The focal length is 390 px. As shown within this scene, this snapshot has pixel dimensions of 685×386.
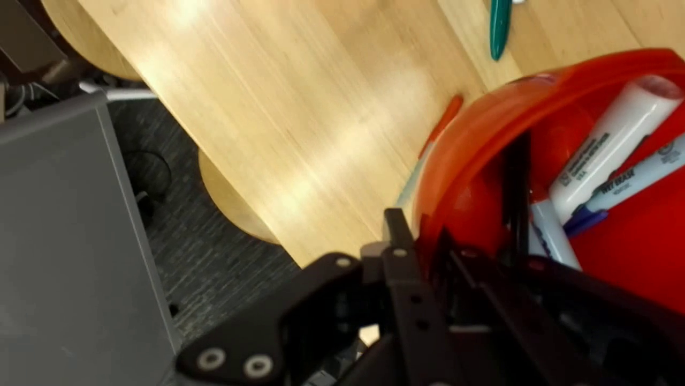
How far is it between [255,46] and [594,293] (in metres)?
0.318

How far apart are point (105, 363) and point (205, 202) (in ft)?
2.279

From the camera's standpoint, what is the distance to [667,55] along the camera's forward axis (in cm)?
12.2

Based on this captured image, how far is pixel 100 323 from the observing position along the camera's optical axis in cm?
139.5

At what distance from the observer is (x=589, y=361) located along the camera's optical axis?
0.246 ft

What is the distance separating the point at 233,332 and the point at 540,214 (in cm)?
13.2

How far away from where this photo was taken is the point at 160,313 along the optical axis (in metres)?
1.787

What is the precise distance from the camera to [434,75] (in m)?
0.322

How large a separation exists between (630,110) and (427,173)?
0.235 ft

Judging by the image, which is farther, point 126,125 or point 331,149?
point 126,125

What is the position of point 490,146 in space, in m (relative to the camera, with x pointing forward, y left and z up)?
(0.120, -0.045, 0.014)

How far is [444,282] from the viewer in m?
0.139

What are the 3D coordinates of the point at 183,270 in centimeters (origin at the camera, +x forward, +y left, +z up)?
(191.4, 77.8, -37.6)

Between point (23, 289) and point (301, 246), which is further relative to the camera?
point (23, 289)

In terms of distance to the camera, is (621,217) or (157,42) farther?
(157,42)

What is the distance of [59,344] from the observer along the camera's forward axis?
1.221m

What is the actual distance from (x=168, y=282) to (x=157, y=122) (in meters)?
0.872

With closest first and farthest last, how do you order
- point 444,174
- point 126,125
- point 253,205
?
1. point 444,174
2. point 253,205
3. point 126,125

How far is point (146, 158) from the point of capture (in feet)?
5.312

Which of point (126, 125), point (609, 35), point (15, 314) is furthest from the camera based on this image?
point (126, 125)

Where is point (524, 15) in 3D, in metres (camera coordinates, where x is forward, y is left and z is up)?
(0.289, -0.134, 0.130)

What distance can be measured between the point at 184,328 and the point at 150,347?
15.78 inches

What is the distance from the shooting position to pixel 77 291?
1262 mm
